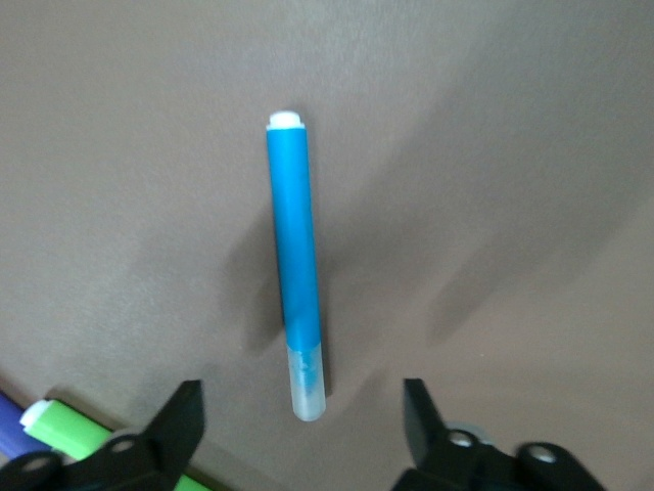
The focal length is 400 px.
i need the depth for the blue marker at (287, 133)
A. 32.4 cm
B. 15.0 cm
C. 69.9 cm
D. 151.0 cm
B.
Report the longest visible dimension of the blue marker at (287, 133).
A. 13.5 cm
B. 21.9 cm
A.
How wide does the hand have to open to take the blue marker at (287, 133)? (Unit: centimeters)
1.5 cm
